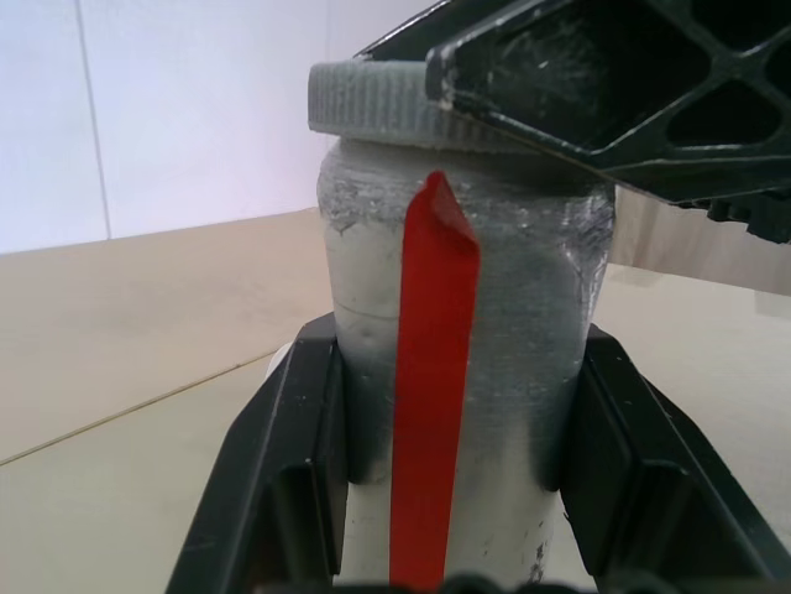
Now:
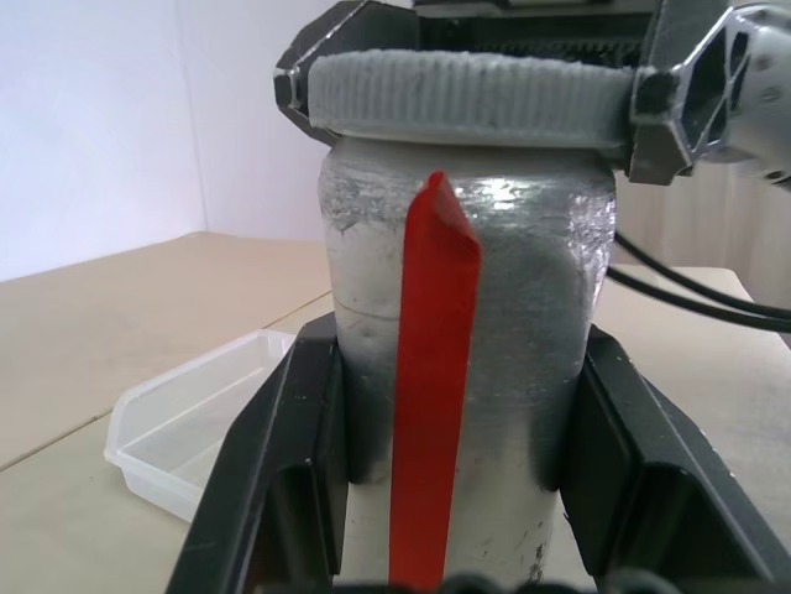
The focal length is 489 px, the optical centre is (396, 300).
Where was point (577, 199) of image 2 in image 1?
moved
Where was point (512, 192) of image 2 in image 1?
moved
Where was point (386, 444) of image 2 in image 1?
on the gripper
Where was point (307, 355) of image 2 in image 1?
on the gripper
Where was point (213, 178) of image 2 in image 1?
hidden
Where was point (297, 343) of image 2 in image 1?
on the gripper
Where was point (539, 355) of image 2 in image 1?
on the gripper
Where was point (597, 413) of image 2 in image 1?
on the gripper
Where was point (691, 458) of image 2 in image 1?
on the gripper
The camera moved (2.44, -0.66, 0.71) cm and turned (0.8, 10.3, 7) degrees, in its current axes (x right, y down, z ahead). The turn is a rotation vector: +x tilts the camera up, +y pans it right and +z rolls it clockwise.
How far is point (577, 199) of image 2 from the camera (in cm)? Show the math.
In image 1: it moved, so can't triangulate
Estimated depth ~ 6.1 cm
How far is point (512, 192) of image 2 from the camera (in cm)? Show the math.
In image 1: it moved, so can't triangulate
Estimated depth ~ 6.0 cm
